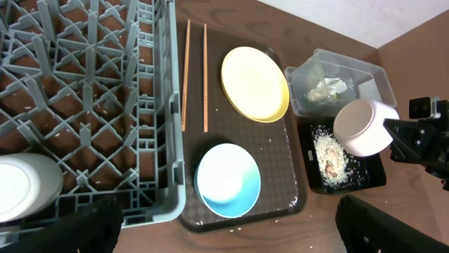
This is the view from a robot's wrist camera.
Q: If the gripper slid straight sideways into the white cup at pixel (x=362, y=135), which side of the white cup, as the camera sees it, would take the hit, right or left?
Options: right | left
A: left
Q: Was the camera aimed too far left to have the white cup centred?
Options: yes | no
A: yes
